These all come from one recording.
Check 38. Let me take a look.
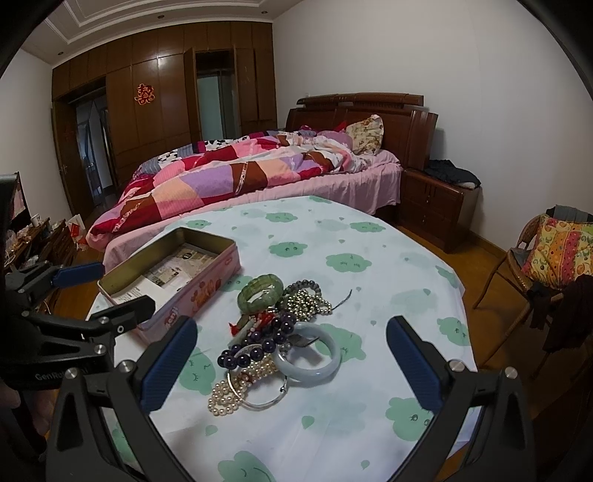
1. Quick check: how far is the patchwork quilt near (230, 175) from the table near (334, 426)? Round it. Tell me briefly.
109 cm or so.
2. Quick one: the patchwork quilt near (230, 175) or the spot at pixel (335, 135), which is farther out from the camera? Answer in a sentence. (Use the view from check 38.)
The spot at pixel (335, 135) is further.
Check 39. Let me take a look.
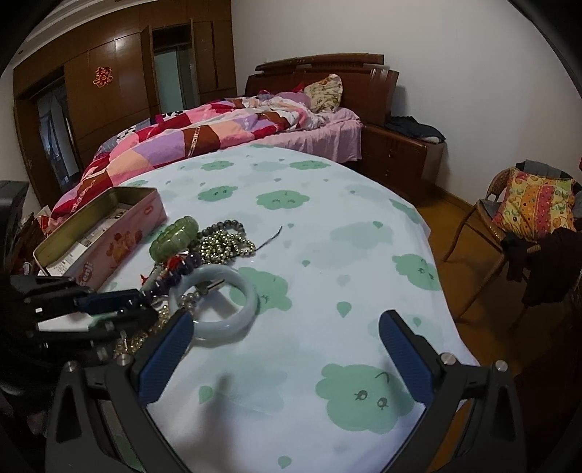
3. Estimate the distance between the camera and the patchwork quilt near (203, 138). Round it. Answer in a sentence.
It's about 94 cm away.
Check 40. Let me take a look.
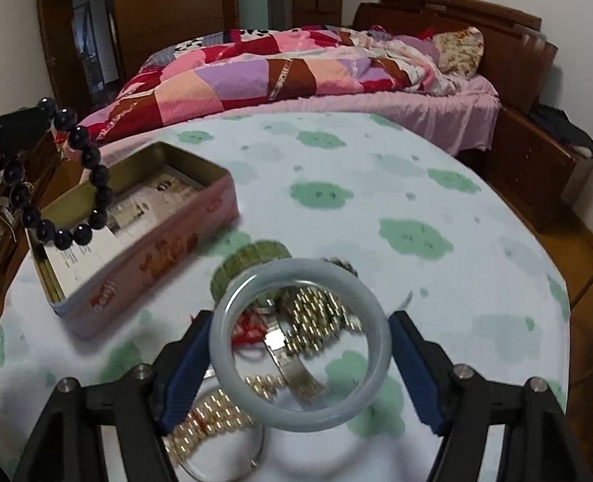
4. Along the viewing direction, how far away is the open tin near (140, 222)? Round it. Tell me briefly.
Somewhere near 27 cm.
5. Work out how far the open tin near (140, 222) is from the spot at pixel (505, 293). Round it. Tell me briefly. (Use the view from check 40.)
36 cm
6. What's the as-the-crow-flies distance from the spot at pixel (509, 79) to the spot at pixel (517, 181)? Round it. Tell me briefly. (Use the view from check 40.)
~58 cm
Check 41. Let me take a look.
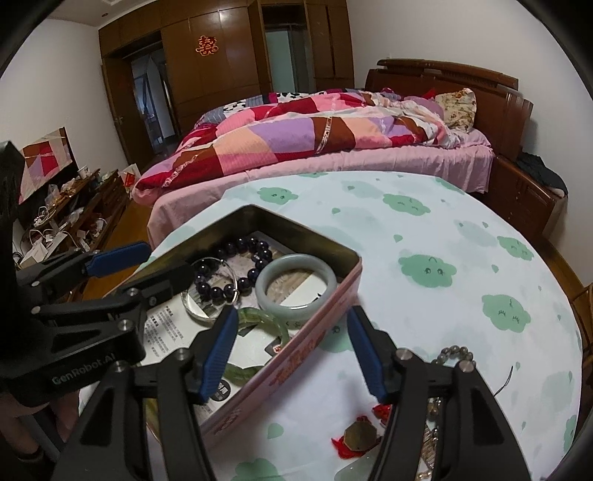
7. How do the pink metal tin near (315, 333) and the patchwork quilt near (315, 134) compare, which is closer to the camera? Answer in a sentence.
The pink metal tin sits closer.
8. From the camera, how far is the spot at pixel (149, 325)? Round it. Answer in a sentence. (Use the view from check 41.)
It's 18 cm away.
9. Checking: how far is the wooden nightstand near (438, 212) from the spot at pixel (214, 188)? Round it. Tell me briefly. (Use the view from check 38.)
Approximately 139 cm.
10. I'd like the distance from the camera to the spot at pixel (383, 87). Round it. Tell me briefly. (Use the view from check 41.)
Depth: 182 cm.
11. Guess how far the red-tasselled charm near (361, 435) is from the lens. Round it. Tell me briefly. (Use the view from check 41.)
Close to 11 cm.
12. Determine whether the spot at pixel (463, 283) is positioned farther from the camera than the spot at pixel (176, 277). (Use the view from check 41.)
Yep.
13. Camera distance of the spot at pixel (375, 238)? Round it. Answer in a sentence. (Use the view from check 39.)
Its depth is about 22 cm.
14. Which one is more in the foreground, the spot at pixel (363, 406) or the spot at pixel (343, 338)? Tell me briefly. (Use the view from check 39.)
The spot at pixel (363, 406), I think.
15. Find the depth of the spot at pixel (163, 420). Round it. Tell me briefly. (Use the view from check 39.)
9 cm or so.
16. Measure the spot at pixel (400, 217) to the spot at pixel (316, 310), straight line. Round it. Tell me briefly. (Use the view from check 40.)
Somewhere around 14 cm.
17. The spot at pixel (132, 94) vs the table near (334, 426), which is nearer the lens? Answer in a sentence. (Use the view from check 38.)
The table near (334, 426) is closest.
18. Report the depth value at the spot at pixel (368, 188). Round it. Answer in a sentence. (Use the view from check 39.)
Its depth is about 30 cm.
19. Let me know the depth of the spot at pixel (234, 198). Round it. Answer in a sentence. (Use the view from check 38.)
Its depth is about 104 cm.
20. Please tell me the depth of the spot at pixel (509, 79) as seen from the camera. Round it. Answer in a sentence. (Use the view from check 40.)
I'd estimate 104 cm.
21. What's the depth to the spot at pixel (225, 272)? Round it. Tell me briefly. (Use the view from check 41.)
Roughly 23 cm.
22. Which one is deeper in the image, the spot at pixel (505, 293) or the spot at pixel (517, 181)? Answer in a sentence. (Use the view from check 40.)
The spot at pixel (517, 181) is further away.
